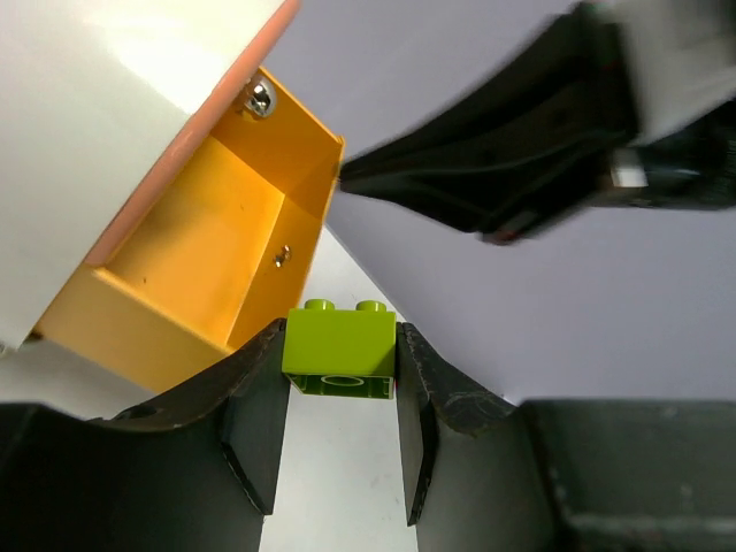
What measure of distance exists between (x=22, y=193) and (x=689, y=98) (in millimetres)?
225

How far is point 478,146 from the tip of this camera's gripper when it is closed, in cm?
10.3

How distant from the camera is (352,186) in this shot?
231 millimetres

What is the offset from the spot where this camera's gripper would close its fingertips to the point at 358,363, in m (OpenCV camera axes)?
(0.005, 0.007, -0.019)

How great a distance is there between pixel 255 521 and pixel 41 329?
16.1cm

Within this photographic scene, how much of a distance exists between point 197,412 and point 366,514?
41.1cm

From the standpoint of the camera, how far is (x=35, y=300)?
0.168 meters

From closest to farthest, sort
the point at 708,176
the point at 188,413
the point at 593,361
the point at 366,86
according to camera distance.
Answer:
the point at 188,413 → the point at 708,176 → the point at 366,86 → the point at 593,361

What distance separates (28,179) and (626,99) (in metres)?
0.206

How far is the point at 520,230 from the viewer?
227 mm

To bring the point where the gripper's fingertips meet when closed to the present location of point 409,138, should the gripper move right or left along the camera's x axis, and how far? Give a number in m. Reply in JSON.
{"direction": "right", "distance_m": 0.029}

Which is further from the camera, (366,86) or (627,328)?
(627,328)

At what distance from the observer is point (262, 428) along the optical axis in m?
0.101

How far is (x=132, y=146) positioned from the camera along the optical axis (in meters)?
0.145

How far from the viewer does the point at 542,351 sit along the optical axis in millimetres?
667

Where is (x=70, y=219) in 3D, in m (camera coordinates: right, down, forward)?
(-0.095, -0.020, 0.148)

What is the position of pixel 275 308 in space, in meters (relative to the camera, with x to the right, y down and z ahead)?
(-0.047, 0.016, 0.255)

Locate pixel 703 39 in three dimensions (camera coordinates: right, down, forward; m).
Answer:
(0.113, -0.079, 0.147)

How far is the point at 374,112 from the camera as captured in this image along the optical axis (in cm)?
54.7

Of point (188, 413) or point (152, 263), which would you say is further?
point (152, 263)

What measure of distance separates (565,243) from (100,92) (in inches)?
21.56

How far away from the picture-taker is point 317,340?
5.27 inches

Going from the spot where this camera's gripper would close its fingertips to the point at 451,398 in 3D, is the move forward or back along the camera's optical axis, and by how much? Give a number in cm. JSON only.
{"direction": "back", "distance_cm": 6.6}

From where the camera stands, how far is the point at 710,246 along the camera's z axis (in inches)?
20.32

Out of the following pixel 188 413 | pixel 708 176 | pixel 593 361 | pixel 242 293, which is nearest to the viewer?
pixel 188 413

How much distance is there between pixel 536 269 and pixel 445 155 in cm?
44.6

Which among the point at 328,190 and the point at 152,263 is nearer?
the point at 152,263
